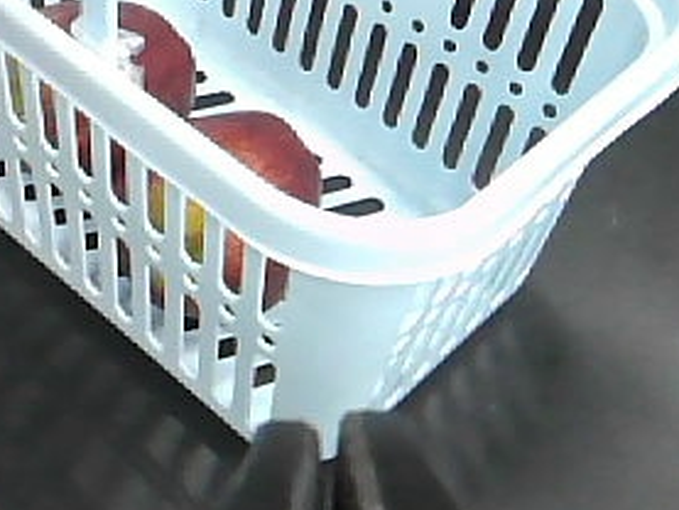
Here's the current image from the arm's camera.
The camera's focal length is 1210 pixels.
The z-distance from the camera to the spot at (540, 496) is 43.7 centimeters.
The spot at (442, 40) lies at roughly 48.0 centimeters from the camera.
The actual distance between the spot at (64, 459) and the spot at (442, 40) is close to 21.5 centimeters.
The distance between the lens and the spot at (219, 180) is 31.4 centimeters.
